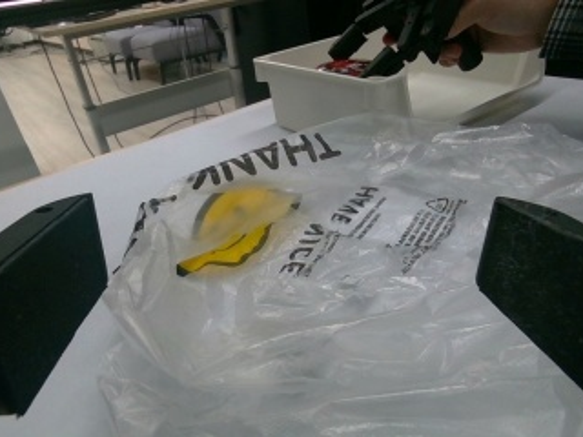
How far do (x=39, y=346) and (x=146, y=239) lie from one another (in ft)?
0.462

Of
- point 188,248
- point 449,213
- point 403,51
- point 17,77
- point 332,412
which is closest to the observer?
point 332,412

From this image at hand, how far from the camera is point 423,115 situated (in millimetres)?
476

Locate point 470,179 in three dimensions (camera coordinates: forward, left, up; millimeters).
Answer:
(316, -138, 30)

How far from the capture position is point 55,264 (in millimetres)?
70

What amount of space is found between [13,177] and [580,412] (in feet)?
5.576

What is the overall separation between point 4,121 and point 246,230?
1450 mm

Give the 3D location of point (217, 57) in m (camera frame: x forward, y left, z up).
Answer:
(2.558, 0.487, 1.056)

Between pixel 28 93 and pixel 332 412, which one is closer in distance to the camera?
pixel 332 412

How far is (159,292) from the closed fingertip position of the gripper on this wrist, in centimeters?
9.0

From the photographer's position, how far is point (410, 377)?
183 millimetres

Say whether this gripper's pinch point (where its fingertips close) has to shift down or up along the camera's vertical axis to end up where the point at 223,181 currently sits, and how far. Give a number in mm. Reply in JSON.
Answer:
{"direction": "up", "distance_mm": 29}

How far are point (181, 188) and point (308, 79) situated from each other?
0.198 metres

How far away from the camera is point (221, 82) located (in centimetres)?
153.7

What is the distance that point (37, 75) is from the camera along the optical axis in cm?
373.3

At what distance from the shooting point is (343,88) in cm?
36.5

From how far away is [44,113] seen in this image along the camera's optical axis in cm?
270.8

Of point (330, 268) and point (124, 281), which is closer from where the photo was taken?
point (124, 281)

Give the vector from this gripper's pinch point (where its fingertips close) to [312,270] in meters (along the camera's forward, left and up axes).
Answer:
(0.121, -0.010, -0.028)

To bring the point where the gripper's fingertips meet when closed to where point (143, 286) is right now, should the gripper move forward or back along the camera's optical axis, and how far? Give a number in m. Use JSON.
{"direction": "forward", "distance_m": 0.057}

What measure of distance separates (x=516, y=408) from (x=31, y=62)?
467.1cm

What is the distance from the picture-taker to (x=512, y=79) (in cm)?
51.8

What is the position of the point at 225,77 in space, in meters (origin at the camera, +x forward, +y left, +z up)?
(1.534, 0.263, 0.553)

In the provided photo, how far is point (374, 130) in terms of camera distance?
0.341m

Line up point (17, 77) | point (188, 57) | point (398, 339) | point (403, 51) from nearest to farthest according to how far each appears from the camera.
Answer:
point (398, 339)
point (403, 51)
point (188, 57)
point (17, 77)

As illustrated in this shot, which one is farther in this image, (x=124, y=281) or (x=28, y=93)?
(x=28, y=93)

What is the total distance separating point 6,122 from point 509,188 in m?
1.570
